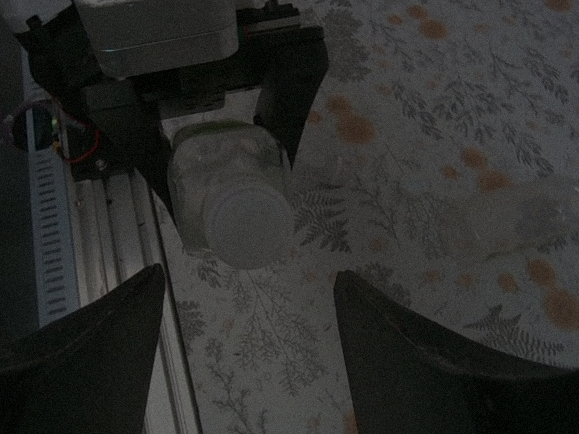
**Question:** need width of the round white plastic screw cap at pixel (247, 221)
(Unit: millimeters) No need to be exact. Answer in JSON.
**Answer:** {"value_mm": 31}

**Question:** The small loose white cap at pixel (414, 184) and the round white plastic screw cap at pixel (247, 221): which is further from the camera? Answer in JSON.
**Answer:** {"value": "small loose white cap"}

